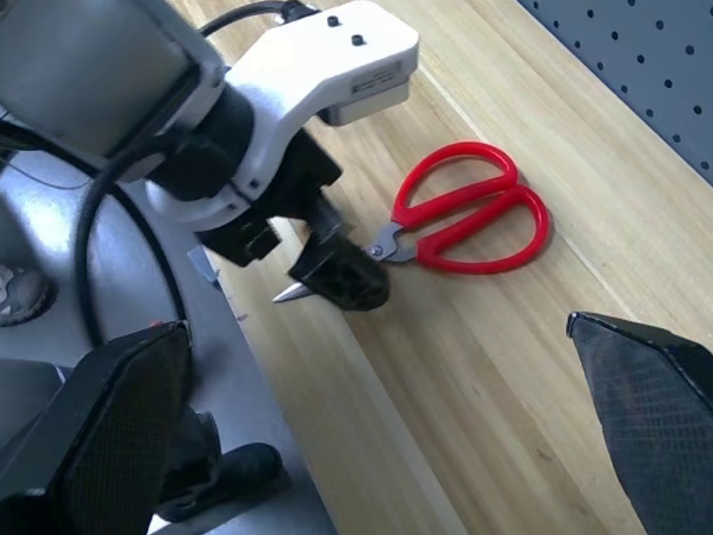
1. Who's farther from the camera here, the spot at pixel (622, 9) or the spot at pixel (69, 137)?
the spot at pixel (622, 9)
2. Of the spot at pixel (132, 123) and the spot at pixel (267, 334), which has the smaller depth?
the spot at pixel (132, 123)
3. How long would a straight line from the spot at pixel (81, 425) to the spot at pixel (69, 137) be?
0.135 m
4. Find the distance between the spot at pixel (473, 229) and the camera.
0.327 m
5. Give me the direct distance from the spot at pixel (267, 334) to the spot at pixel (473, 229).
0.133 m
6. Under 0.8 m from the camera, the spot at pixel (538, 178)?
yes
